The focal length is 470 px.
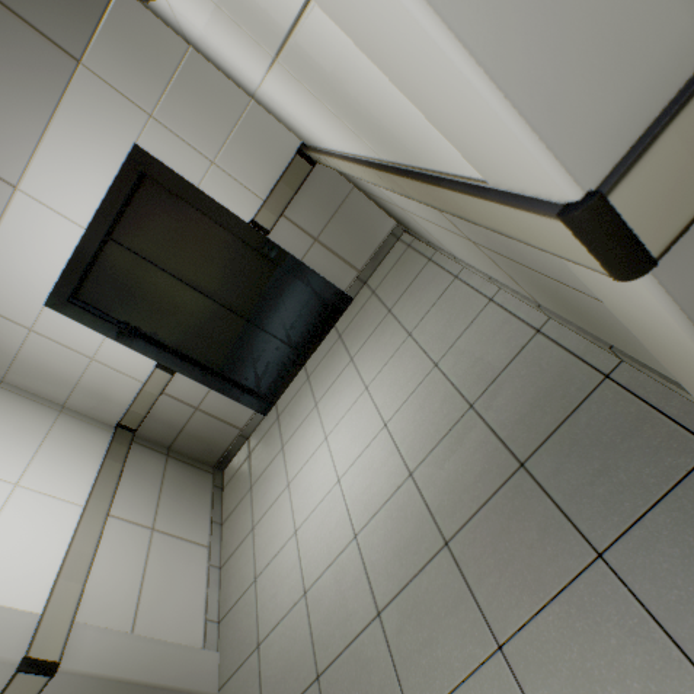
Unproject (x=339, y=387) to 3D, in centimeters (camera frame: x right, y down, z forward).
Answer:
(-5, 34, 374)

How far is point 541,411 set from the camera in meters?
2.01

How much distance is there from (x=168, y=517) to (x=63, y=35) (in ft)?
11.7

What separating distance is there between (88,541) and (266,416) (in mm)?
1914

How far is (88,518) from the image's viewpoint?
339 cm

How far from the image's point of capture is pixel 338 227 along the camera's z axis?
4.20m

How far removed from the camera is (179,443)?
4716mm

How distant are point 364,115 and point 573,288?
0.80m

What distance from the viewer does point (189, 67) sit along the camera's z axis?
140 inches

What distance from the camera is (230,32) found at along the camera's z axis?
71.4 inches

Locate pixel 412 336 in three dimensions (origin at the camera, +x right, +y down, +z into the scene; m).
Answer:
(0.46, -0.06, 3.24)

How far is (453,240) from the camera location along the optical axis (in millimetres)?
2478

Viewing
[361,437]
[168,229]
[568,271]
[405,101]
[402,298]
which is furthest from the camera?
[168,229]

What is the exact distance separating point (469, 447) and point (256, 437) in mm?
2889

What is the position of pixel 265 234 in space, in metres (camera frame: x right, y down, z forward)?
(-0.68, -0.94, 4.08)

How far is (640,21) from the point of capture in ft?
2.08

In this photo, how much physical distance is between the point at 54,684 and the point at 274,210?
3.49 meters

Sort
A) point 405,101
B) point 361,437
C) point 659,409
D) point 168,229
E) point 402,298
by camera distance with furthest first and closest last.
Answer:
point 168,229, point 402,298, point 361,437, point 659,409, point 405,101

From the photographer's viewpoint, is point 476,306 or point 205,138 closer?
point 476,306

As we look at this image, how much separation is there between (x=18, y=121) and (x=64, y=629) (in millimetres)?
3360

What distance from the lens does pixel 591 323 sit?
1690 mm

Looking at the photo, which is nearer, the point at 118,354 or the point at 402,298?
the point at 402,298

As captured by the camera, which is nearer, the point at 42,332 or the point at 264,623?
the point at 264,623
